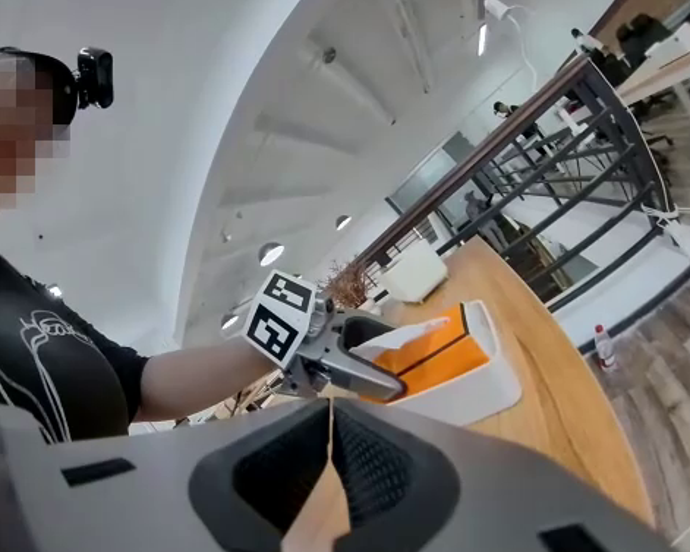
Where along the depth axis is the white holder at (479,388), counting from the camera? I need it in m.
0.18 m
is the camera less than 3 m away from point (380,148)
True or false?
false
